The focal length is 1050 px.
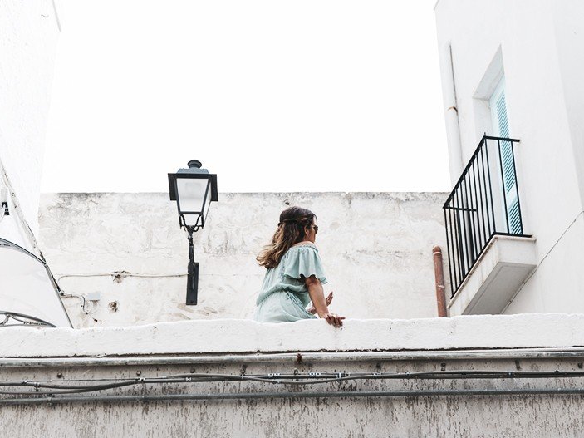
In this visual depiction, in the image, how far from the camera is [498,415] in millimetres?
5084

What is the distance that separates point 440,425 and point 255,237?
6990 mm

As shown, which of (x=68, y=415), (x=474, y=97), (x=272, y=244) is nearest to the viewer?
(x=68, y=415)

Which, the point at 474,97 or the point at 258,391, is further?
the point at 474,97

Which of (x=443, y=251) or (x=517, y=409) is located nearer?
(x=517, y=409)

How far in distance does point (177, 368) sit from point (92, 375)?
0.42 meters

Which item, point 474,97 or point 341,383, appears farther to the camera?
point 474,97

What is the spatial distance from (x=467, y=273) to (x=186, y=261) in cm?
339

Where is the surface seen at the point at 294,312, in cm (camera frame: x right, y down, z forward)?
(1, 54, 604)

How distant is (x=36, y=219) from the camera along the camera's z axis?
11091 mm

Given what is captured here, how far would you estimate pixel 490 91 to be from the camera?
11.0m

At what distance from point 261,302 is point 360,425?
4.65 feet

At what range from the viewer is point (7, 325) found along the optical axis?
8072 mm

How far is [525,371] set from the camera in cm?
524

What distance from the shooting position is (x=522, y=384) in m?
5.18

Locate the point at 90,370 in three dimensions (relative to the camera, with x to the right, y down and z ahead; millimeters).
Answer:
(-997, 750, 5182)

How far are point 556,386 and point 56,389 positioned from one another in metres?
2.46

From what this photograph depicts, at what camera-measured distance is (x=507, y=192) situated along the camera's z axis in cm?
1004

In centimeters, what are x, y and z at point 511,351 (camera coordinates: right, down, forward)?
(110, 66, 525)

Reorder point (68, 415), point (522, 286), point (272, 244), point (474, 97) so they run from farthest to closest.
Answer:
point (474, 97), point (522, 286), point (272, 244), point (68, 415)

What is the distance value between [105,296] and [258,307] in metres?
5.48

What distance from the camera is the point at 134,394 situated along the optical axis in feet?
16.8

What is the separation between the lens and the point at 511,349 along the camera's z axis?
527 cm
